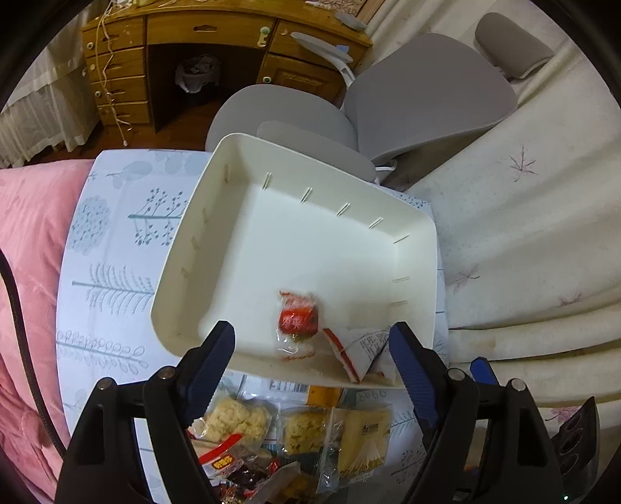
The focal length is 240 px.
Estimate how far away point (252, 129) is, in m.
0.590
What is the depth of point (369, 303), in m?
0.345
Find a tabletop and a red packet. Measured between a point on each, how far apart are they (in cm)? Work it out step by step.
Tabletop: at (117, 240), depth: about 23.8 cm
Red packet: at (297, 322), depth: about 25.9 cm
Difference in the image plane: about 25.7 cm
Depth difference = 25.9 - 23.8 = 2.1 cm
Distance = sqrt(difference in the image plane^2 + depth difference^2) = sqrt(25.7^2 + 2.1^2) = 25.8 cm
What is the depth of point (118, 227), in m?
0.241
